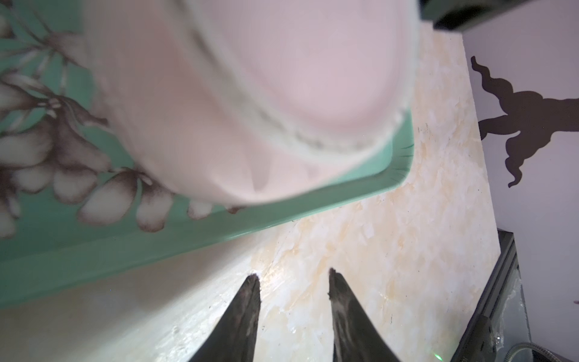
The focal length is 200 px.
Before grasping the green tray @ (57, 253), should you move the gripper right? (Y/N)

N.

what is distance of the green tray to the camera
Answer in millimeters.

About 86 mm.

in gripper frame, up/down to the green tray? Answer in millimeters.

21 mm up.

